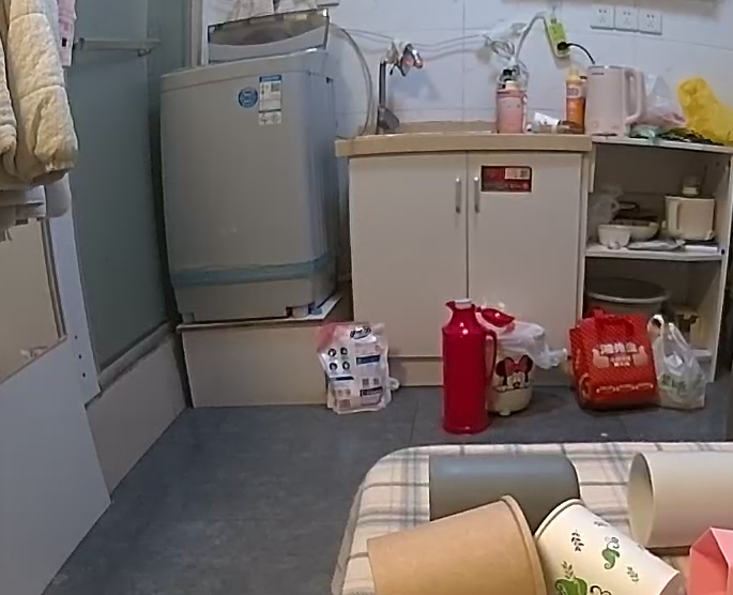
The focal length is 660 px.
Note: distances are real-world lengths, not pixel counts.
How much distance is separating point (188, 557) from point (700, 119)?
6.623 feet

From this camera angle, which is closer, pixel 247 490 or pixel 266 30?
pixel 247 490

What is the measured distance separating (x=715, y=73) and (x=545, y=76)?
0.626 metres

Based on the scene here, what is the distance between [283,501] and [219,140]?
1.063 meters

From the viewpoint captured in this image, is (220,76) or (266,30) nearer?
(220,76)

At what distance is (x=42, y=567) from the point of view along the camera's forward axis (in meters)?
1.235

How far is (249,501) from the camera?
5.004ft

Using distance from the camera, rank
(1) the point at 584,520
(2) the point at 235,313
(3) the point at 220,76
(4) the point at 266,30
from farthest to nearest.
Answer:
(4) the point at 266,30
(2) the point at 235,313
(3) the point at 220,76
(1) the point at 584,520

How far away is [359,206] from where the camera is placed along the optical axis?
6.639ft

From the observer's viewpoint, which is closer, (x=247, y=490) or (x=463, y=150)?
(x=247, y=490)

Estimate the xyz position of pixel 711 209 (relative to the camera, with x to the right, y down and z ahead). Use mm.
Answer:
(1114, -342, 1978)

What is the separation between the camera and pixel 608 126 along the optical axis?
6.464ft

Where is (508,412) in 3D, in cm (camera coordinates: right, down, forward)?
(40.9, 33.0, 184.6)

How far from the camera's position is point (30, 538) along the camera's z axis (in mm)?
1214

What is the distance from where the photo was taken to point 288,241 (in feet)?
6.508

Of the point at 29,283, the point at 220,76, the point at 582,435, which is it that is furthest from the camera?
the point at 220,76

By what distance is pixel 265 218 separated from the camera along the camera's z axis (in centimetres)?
196.9

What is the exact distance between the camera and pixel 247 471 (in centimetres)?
168.3

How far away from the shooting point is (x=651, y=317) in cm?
187.2

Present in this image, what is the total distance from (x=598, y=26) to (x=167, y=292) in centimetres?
172.2

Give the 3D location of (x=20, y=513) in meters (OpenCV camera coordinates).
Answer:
(-0.747, 0.390, 1.198)

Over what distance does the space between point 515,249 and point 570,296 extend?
22.9cm

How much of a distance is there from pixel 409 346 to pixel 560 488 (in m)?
1.684
